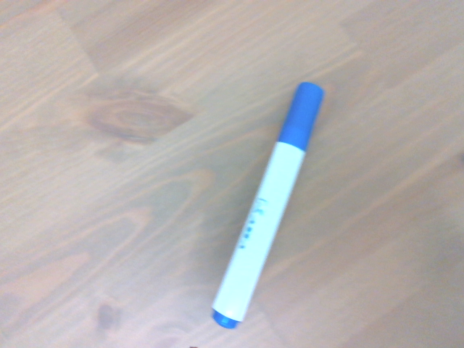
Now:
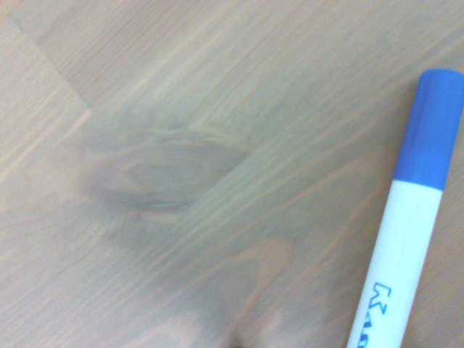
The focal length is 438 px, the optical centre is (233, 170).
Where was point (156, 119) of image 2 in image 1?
[140, 85]
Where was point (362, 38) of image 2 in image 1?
[269, 59]
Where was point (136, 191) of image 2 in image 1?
[121, 127]
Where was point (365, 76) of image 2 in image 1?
[268, 81]
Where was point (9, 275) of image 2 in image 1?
[30, 167]
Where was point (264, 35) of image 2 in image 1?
[213, 47]
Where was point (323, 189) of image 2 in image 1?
[235, 143]
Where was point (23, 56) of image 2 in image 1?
[61, 33]
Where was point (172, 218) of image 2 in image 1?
[141, 147]
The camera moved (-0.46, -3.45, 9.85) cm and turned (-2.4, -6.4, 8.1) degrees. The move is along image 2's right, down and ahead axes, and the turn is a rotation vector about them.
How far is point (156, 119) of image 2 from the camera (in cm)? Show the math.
In image 1: (140, 85)
Lens distortion: small
Corrected for the turn = (140, 85) rotated by (2.4, 6.4, -8.1) degrees = (177, 78)
Shift in y = 78 − 119 = -41 px
Pixels from centre = 78 − 170 = -92 px
Depth = (focal length × move down − pixels from centre × move ahead) ÷ shift = (438 × (-3.45) − (-92) × 9.85) ÷ (-41) = (-1511.1 − (-906.2)) ÷ (-41) = -604.9 ÷ (-41) = 14.8 cm
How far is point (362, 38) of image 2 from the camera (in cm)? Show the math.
In image 1: (269, 59)
Lens distortion: small
Corrected for the turn = (269, 59) rotated by (2.4, 6.4, -8.1) degrees = (302, 30)
Shift in x = 302 − 362 = -60 px
Pixels from centre = 302 − 233 = 69 px
Depth = (focal length × move right − pixels from centre × move ahead) ÷ shift = (438 × (-0.46) − 69 × 9.85) ÷ (-60) = (-201.48 − 679.65) ÷ (-60) = -881.13 ÷ (-60) = 14.7 cm
